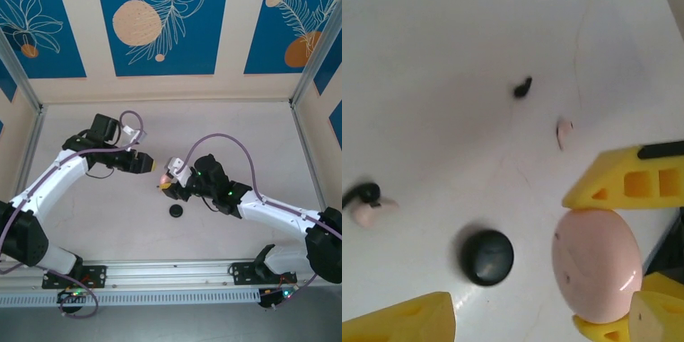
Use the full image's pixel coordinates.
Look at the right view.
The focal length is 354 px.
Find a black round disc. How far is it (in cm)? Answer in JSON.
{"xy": [487, 255], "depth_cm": 29.6}
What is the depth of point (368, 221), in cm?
25.6
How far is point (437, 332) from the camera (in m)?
0.08
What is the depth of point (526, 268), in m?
0.34
